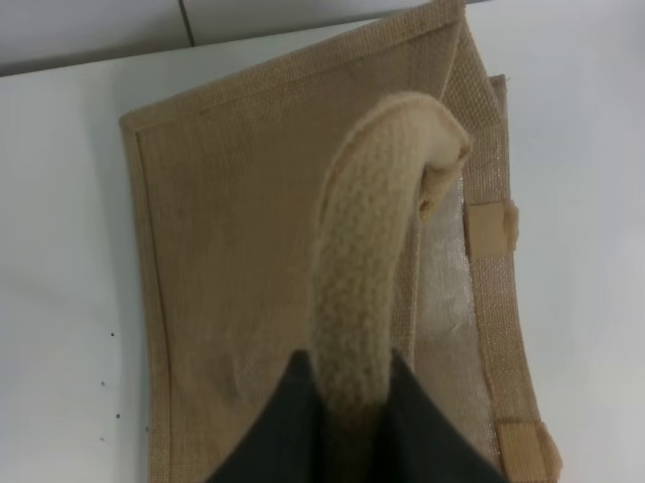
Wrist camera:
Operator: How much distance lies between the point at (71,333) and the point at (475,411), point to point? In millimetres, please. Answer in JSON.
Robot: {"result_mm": 315}
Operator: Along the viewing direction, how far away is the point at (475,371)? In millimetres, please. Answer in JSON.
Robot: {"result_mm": 444}
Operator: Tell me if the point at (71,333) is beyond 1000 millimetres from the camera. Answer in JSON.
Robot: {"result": false}
